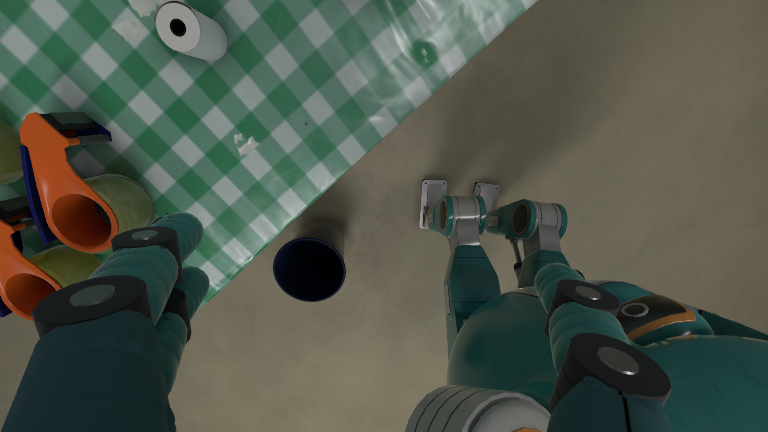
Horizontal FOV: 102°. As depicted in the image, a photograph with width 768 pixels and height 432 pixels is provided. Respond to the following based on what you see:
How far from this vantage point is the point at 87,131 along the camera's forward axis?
0.39 meters

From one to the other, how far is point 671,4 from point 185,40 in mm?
1444

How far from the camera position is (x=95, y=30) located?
36.1 cm

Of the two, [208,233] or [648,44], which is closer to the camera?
[208,233]

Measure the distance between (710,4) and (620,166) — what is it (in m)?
0.56

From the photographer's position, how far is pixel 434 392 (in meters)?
0.28

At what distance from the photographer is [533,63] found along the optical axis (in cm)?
107.5

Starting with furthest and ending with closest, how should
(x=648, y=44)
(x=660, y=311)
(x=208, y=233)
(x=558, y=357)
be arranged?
(x=648, y=44), (x=208, y=233), (x=660, y=311), (x=558, y=357)

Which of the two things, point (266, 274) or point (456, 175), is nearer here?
point (456, 175)

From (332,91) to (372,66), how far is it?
57mm

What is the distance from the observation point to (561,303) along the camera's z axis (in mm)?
103

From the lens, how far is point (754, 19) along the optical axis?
1.04 m

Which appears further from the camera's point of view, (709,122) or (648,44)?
(709,122)

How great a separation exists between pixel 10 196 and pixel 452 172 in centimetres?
109.7

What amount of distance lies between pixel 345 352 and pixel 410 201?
2.586 feet

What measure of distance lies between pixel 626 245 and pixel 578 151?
48.3 cm

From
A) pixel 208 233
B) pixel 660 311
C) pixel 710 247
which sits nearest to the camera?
pixel 660 311

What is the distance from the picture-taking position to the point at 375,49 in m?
0.37

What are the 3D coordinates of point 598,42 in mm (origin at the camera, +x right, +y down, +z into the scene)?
(728, -589, 1058)

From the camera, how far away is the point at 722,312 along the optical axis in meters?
1.43

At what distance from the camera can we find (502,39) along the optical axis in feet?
3.44

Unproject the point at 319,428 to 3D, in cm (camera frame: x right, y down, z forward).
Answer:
(-33.5, 110.2, 161.7)

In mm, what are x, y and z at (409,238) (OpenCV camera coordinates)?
(105, 92, 1279)
